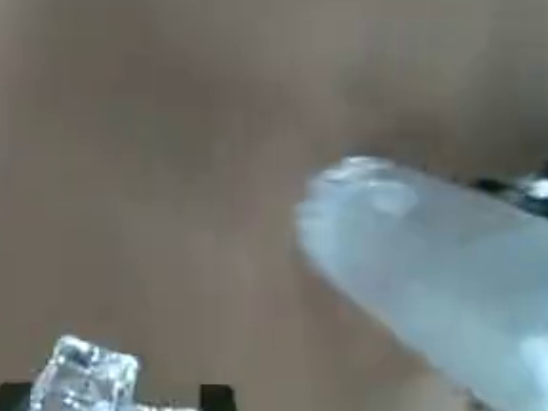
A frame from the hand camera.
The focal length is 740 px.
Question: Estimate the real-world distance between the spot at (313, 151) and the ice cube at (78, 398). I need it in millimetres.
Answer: Approx. 369 millimetres.

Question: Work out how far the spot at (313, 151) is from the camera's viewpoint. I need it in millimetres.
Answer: Approx. 499 millimetres.

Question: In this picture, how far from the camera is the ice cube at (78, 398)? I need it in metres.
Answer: Approx. 0.143 metres.

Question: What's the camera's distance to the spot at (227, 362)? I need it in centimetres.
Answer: Approx. 51.2 centimetres.

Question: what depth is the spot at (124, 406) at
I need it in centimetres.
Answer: Approx. 14.6 centimetres.

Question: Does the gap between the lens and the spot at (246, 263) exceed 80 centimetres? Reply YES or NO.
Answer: NO.

